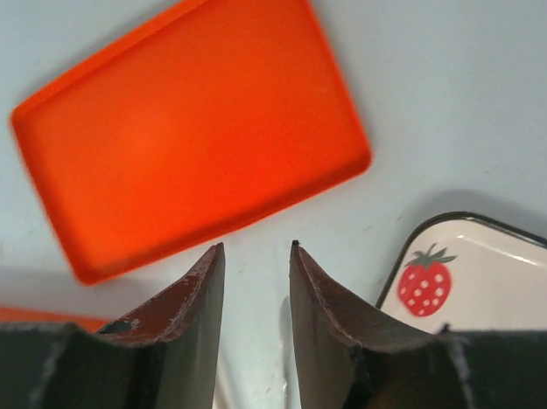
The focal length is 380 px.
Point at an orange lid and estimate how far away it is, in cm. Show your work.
Location: (193, 130)
Edges: (142, 26), (231, 230)
Size in pixels = √((231 - 142)² + (230 - 26)²) = 223 px
True size ≈ 20.4 cm
Depth = focal length × true size / size in pixels = 380 × 20.4 / 223 = 34.8 cm
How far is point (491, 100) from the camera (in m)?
0.291
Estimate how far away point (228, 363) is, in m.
0.375
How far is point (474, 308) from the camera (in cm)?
31.2
